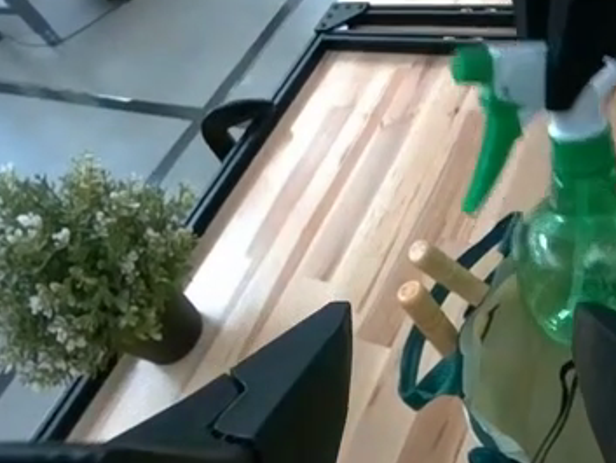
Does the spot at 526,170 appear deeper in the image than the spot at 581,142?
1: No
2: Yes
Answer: 2
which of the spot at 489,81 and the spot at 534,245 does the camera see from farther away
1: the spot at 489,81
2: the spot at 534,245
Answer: 2
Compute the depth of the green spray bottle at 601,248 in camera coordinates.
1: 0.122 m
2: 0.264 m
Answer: 2
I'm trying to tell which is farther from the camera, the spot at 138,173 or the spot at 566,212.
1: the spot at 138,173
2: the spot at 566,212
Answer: 1
